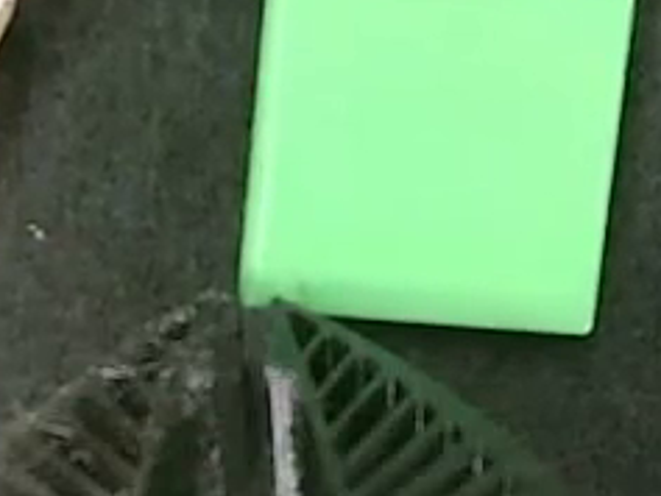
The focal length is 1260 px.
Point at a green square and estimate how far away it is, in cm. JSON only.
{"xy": [447, 137], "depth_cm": 12.6}
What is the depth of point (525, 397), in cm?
13.9
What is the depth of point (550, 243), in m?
0.13
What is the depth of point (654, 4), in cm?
13.4
